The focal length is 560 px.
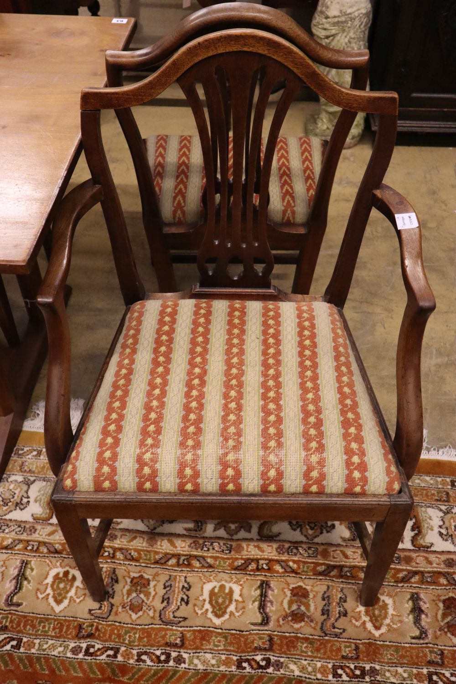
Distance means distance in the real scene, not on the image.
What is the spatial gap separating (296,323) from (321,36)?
187 cm

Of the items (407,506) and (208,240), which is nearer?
(407,506)

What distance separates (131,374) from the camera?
1126mm

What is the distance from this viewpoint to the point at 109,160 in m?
2.60

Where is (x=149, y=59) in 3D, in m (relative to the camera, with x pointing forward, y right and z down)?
(1.02, -0.14, -0.52)

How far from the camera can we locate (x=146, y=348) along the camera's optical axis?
1.17 m

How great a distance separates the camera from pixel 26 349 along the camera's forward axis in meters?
1.81

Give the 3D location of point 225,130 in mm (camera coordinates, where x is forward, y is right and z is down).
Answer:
(1095, -5, -413)

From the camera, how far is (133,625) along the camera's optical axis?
51.5 inches

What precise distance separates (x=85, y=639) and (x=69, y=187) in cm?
181

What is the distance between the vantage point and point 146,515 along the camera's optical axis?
1.06 meters

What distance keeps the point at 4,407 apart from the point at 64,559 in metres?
0.46

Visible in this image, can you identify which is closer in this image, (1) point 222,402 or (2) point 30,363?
(1) point 222,402

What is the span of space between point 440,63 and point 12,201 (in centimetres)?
216

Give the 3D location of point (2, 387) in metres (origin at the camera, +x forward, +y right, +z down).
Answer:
(1.54, -0.62, 0.13)

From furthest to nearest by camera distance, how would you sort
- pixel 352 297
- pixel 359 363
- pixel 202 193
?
pixel 352 297, pixel 202 193, pixel 359 363

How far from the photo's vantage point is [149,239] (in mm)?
1513

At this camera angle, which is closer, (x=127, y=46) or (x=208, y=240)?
(x=208, y=240)

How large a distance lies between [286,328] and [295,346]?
0.05 m

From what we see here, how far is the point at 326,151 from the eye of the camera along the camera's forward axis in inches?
47.9

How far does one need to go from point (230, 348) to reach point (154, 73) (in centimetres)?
54

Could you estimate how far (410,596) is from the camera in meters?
1.35

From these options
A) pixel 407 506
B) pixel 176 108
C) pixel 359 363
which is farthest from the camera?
pixel 176 108
